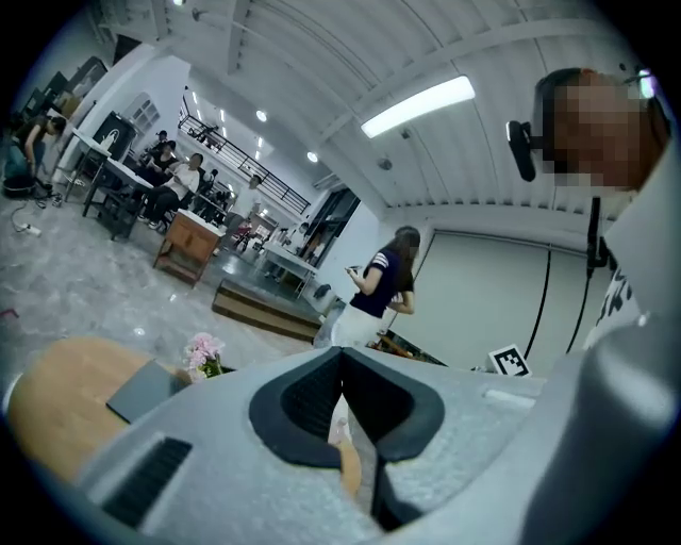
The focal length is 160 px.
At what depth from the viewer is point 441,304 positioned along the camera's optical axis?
2010 mm

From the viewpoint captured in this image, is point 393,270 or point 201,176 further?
point 201,176

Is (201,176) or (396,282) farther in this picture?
(201,176)

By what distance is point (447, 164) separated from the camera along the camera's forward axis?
161.5 cm

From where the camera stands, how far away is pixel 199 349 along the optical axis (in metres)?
0.312

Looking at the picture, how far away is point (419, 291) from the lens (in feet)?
7.662

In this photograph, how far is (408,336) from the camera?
2.113 meters

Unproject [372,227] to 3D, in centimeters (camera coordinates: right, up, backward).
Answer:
(71.7, 89.5, -352.6)

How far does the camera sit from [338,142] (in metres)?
2.226

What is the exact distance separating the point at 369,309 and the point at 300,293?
305.2 centimetres

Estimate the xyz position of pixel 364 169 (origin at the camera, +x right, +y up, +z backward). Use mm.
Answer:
(414, 1729, -2594)

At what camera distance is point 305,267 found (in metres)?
3.301

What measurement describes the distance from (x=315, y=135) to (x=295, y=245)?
2288 millimetres

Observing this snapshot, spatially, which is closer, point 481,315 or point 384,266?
point 384,266

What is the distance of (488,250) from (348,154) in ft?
8.756

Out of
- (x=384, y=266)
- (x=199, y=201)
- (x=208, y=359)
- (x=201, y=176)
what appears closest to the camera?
(x=208, y=359)

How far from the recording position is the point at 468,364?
1.421 meters

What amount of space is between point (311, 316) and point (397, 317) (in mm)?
1480

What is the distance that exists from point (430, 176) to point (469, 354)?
241.6 cm

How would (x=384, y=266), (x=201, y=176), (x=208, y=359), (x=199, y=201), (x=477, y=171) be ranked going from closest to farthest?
(x=208, y=359) → (x=384, y=266) → (x=477, y=171) → (x=201, y=176) → (x=199, y=201)

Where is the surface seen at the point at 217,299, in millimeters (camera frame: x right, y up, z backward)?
(-1453, -387, -1604)

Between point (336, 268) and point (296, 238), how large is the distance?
116.9 centimetres

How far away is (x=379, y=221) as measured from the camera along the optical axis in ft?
11.345
